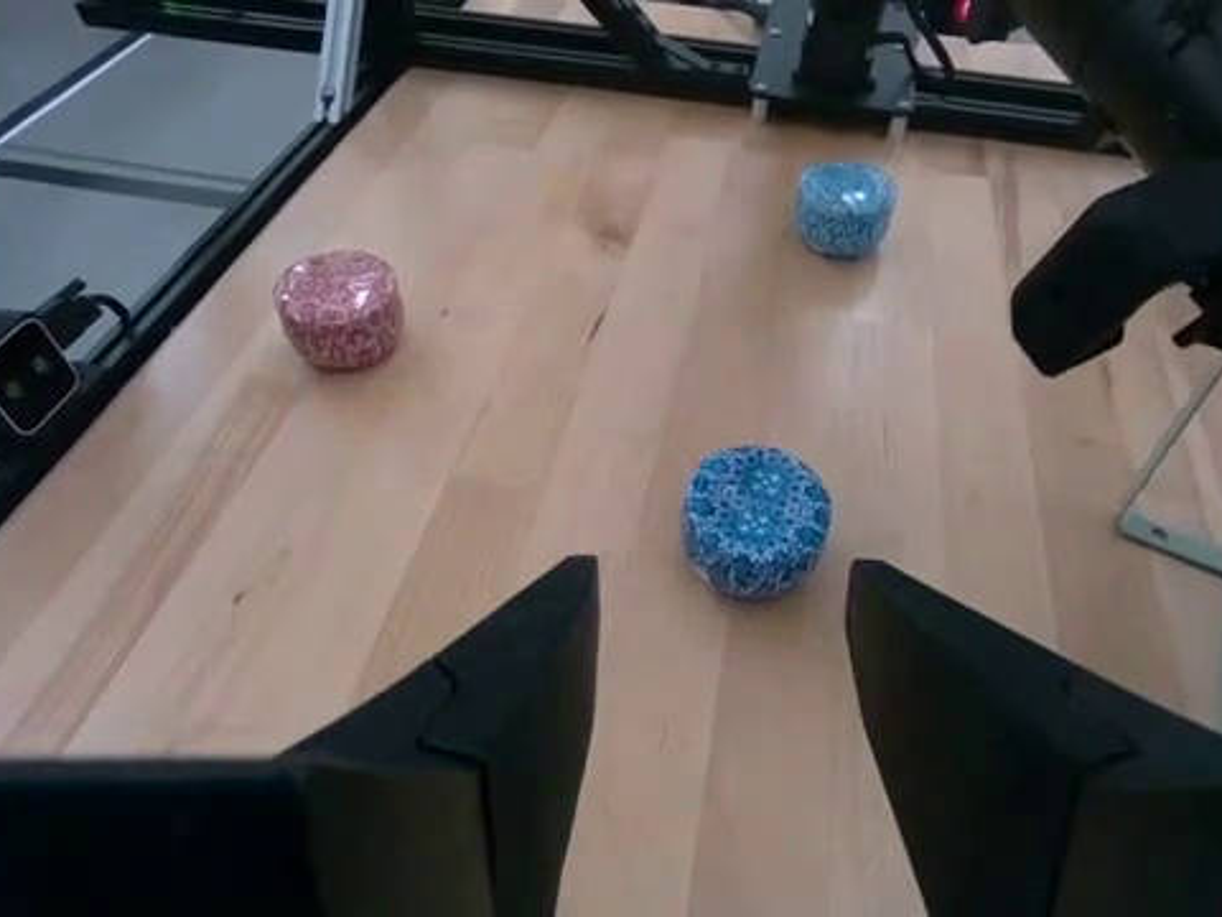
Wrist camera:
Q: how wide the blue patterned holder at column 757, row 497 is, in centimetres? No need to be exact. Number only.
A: 6
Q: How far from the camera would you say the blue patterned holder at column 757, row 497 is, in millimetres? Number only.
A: 345
